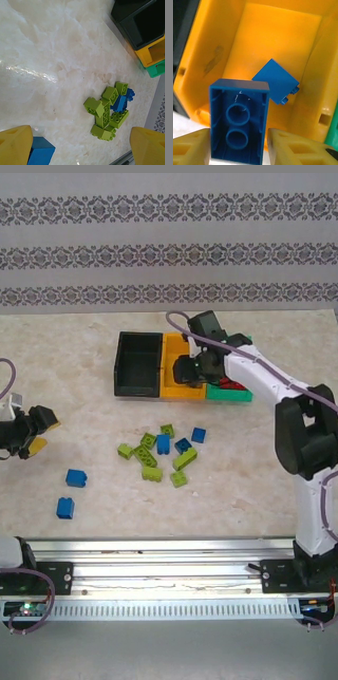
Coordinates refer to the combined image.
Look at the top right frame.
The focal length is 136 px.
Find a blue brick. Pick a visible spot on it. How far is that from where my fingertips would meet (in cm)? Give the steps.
Where the fingertips would meet: pixel (239, 134), depth ≈ 9.3 cm
Blue brick: pixel (238, 123), depth ≈ 7.8 cm
Forward = object depth − fingertip depth = 7.8 − 9.3 = -1.5 cm
Right of the fingertips ≈ -0.1 cm
Down from the fingertips ≈ -1.2 cm
Total distance = √(forward² + right² + down²) = √((-1.5)² + (-0.1)² + (-1.2)²) = 1.9 cm
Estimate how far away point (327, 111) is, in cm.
8.9
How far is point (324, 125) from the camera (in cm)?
8.9
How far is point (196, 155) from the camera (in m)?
0.067
